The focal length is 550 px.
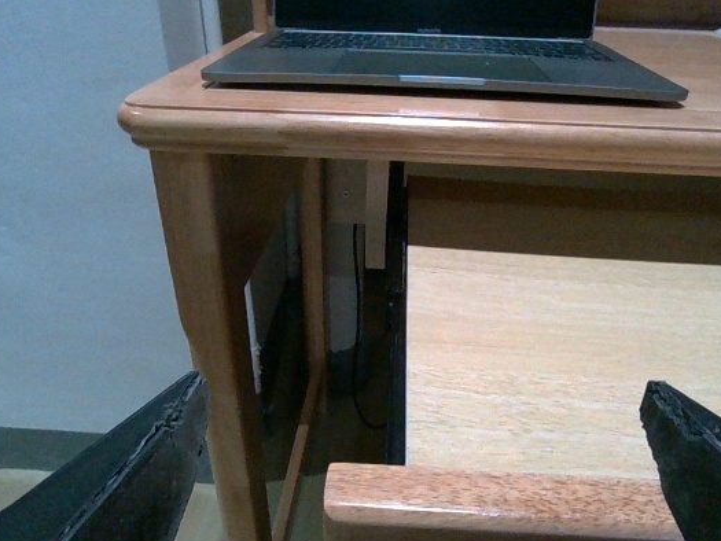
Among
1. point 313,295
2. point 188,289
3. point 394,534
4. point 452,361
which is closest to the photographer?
point 394,534

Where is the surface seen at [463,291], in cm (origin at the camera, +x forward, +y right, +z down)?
(30.1, 5.7, 1.2)

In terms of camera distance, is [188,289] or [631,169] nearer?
[631,169]

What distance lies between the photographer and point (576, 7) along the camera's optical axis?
0.49m

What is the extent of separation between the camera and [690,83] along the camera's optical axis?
0.39 metres

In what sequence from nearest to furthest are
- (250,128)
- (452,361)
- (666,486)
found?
(666,486) → (452,361) → (250,128)

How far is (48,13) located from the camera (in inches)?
22.31

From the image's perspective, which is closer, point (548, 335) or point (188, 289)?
point (548, 335)

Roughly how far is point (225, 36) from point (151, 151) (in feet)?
1.42

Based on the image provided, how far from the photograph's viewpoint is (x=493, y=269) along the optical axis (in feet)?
1.05

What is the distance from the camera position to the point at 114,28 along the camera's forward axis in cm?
57.1

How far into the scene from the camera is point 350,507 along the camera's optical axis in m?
0.17

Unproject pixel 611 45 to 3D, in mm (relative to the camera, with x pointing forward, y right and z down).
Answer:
(541, 251, -224)

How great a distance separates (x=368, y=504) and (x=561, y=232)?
0.26m

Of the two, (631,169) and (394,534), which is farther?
(631,169)

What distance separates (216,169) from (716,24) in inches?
26.40

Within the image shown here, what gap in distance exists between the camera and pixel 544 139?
29.3cm

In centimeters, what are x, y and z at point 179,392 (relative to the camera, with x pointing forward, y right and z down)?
(9.2, -3.0, 2.0)

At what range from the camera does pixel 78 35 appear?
57.6cm

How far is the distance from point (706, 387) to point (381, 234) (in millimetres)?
184

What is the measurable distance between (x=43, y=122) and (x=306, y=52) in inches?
15.29

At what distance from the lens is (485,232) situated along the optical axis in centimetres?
36.0

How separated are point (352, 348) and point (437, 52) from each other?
71.7 centimetres
